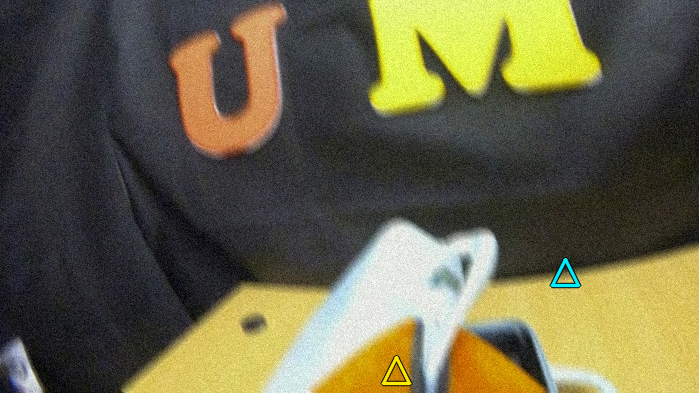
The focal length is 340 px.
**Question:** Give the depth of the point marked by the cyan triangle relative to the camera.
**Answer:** ~0.433 metres

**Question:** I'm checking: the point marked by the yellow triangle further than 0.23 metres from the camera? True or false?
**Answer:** false

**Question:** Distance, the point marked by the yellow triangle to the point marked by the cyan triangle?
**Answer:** ~0.474 metres

